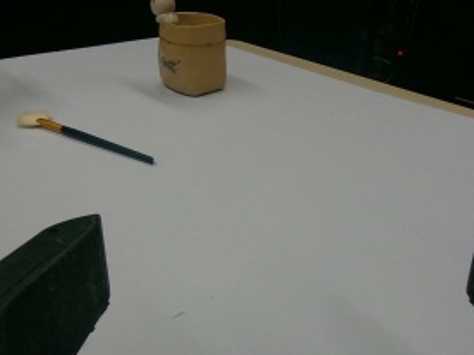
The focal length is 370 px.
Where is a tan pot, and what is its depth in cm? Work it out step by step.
Location: (191, 55)
Edges: (158, 54), (224, 54)
Apparent span = 224 - 158 = 66 px
True span: about 7.3 cm
Distance = focal length * true span / apparent span = 370 * 7.3 / 66 = 40.9 cm
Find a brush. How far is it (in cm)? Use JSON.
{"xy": [35, 119], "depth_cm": 35.8}
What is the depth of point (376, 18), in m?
1.679
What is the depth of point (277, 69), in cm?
55.0
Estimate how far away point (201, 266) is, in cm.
21.3
